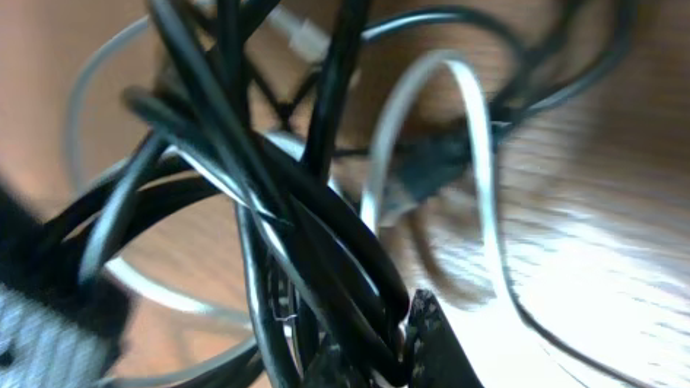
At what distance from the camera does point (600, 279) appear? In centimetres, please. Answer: Its depth is about 12.5 centimetres.
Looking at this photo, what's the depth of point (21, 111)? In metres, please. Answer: I'd say 0.379 metres.
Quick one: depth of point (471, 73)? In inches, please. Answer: Its depth is about 5.5 inches.
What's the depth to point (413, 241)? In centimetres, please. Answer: Depth: 16.2 centimetres.
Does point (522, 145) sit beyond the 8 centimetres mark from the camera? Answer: Yes
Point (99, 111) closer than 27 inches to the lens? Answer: Yes
